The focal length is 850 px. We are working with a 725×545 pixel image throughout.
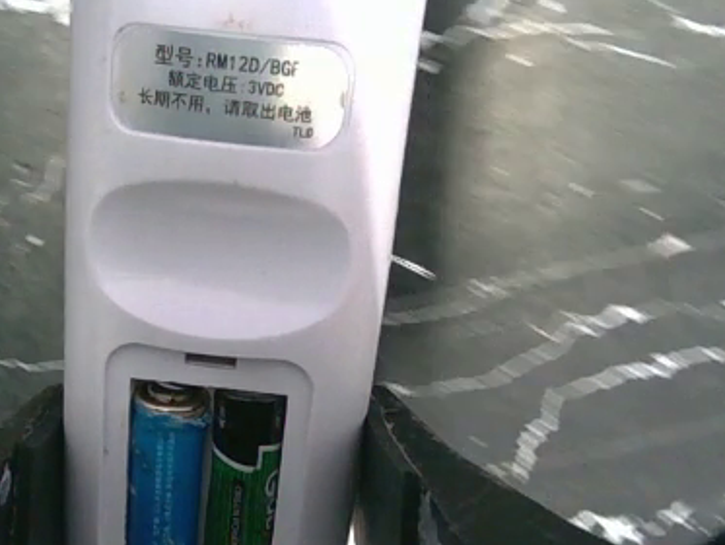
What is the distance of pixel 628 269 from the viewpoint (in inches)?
5.72

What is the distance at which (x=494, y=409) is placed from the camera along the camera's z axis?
160 mm

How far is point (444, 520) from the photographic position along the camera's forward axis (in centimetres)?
8.4

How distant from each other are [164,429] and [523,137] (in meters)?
0.069

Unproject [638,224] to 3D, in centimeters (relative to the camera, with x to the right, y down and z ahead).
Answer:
(4.3, -0.7, 14.1)

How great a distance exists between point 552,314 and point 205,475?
0.067 meters

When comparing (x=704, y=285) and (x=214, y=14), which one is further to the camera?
(x=704, y=285)

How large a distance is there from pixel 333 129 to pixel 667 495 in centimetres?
11.0

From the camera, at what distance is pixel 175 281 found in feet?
0.353

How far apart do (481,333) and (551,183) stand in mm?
30

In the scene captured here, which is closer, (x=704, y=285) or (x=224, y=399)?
(x=224, y=399)

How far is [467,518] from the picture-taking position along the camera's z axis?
0.279ft

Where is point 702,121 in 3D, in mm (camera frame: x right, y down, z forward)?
(50, -22, 133)

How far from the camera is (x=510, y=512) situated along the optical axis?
0.088 metres

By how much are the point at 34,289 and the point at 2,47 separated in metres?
0.043

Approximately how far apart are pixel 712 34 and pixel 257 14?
0.068 m

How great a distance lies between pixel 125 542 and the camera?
0.388 feet

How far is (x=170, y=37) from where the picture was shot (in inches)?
3.82

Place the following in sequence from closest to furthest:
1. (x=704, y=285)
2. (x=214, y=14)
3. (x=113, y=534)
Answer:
(x=214, y=14) → (x=113, y=534) → (x=704, y=285)

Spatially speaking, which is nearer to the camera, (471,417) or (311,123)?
(311,123)

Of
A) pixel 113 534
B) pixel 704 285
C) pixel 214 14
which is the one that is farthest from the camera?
pixel 704 285

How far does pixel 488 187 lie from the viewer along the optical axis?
5.41 inches

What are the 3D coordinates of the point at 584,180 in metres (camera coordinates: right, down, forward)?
(0.034, -0.014, 0.137)
